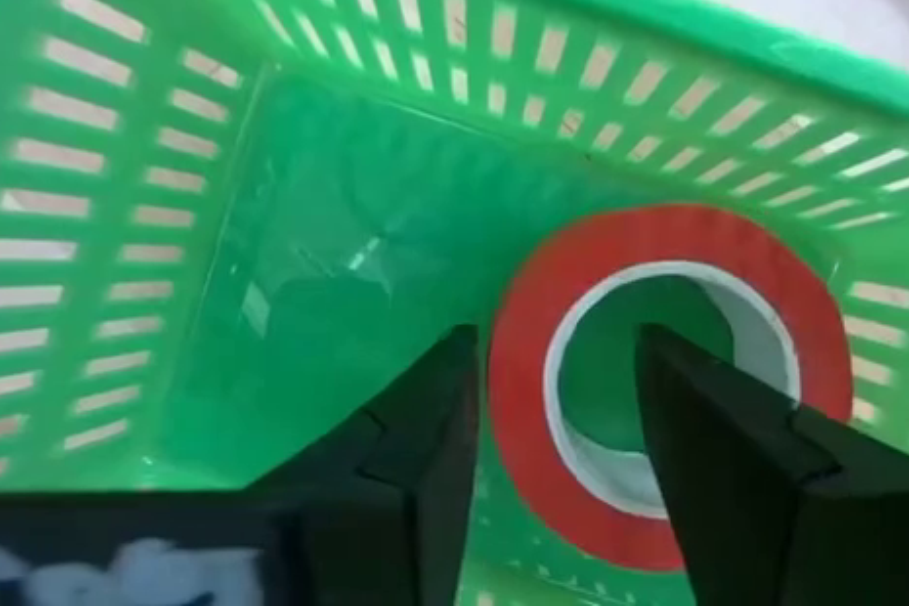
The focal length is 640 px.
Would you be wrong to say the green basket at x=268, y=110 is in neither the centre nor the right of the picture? no
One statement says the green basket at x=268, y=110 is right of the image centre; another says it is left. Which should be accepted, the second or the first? the second
